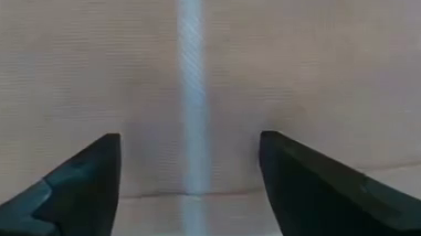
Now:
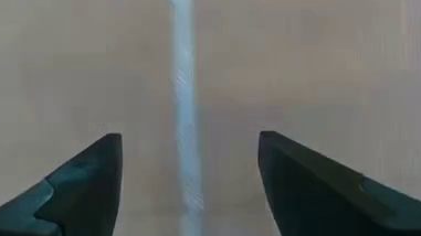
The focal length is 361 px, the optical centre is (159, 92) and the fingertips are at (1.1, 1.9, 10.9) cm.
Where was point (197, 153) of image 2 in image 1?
[203, 136]
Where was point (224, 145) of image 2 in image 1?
[233, 126]
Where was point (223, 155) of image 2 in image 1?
[231, 136]
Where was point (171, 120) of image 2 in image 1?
[177, 102]
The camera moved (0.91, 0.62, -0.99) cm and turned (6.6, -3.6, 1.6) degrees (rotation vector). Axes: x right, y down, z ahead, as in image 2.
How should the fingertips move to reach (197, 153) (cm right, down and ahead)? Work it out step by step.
In image 1: (203, 136)
Lens distortion: small
Corrected for the turn = (203, 136) rotated by (-6.6, 3.6, -1.6) degrees = (229, 178)
Shift in x = 229 - 197 = 32 px
Pixels from centre = 229 - 159 = 70 px
Depth = (focal length × move right - pixels from centre × move ahead) / shift = (361 × 0.91 - 70 × (-0.99)) / 32 = (328.51 - (-69.3)) / 32 = 397.81 / 32 = 12.4 cm
Right of the camera = (x - centre x) × depth / focal length = (197 - 159) × 12.4 / 361 = 1.3 cm
Down from the camera = (y - centre y) × depth / focal length = (153 - 92) × 12.4 / 361 = 2.1 cm
Offset = (right, down, depth) - fingertips = (1.3, 2.1, 12.4) - (1.1, 1.9, 10.9) = (0.2, 0.2, 1.5) cm
If I closed now, would that point be between the fingertips? maybe
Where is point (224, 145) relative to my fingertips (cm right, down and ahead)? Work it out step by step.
In image 1: (233, 126)
Lens distortion: small
Corrected for the turn = (233, 126) rotated by (-6.6, 3.6, -1.6) degrees = (260, 167)
Shift in x = 260 - 224 = 36 px
Pixels from centre = 260 - 159 = 101 px
Depth = (focal length × move right - pixels from centre × move ahead) / shift = (361 × 0.91 - 101 × (-0.99)) / 36 = (328.51 - (-99.99)) / 36 = 428.5 / 36 = 11.9 cm
Right of the camera = (x - centre x) × depth / focal length = (224 - 159) × 11.9 / 361 = 2.1 cm
Down from the camera = (y - centre y) × depth / focal length = (145 - 92) × 11.9 / 361 = 1.7 cm
Offset = (right, down, depth) - fingertips = (2.1, 1.7, 11.9) - (1.1, 1.9, 10.9) = (1.0, -0.2, 1.0) cm
If I closed now, would that point be between the fingertips? maybe
